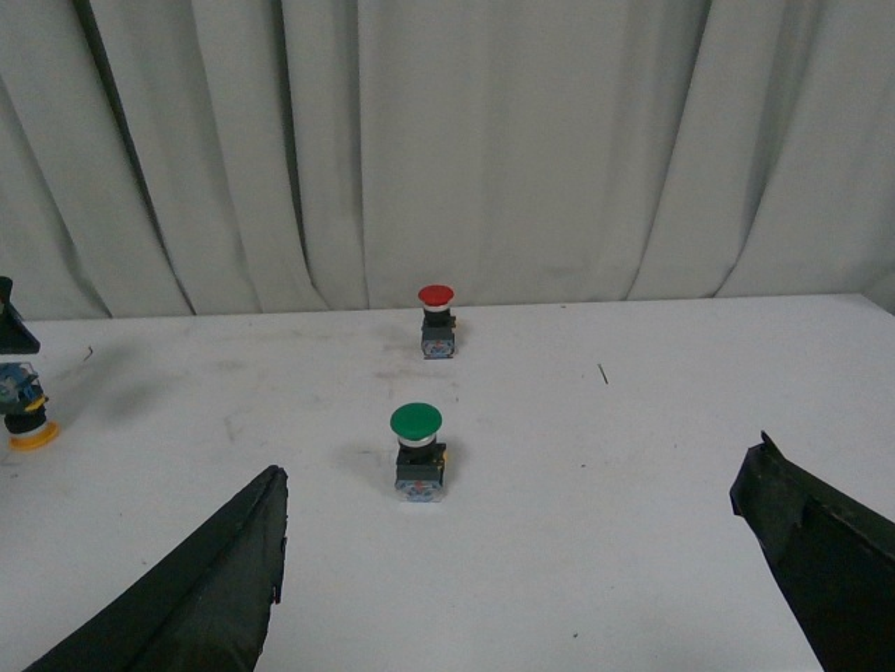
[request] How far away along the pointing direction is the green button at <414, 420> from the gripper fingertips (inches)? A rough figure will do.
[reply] 10in
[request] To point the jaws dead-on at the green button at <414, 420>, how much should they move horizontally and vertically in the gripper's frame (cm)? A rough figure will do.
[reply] left: 3cm / down: 19cm
